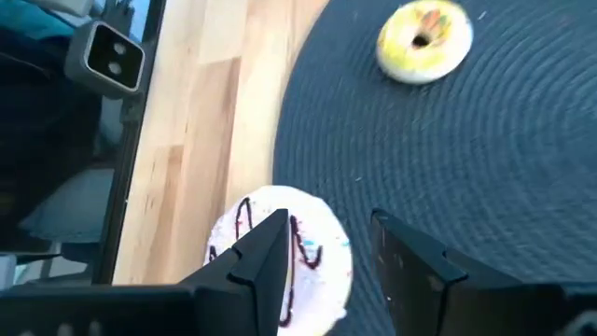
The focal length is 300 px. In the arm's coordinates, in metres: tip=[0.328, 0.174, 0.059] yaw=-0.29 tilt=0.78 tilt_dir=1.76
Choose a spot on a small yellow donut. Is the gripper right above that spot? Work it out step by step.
Small yellow donut: pixel (425, 34)
Spot straight below the gripper: (370, 236)
Error right in the picture ≈ 0.040 m
Error up in the picture ≈ 0.103 m
Picture right, in the arm's axes = (cos(yaw), sin(yaw)) = (cos(-0.29), sin(-0.29)) = (0.958, -0.286)
Picture up, in the arm's axes = (-sin(yaw), cos(yaw)) = (0.286, 0.958)
Move = error right × picture right + error up × picture up = 0.040 × (0.958, -0.286) + 0.103 × (0.286, 0.958) = (0.068, 0.087) m
New position = tip + move = (0.328, 0.174) + (0.068, 0.087) = (0.396, 0.261) m
Length of the move = √(0.068² + 0.087²) = 0.110 m
Lined up (within 0.02 m)? 0.110 ≥ 0.02, so no
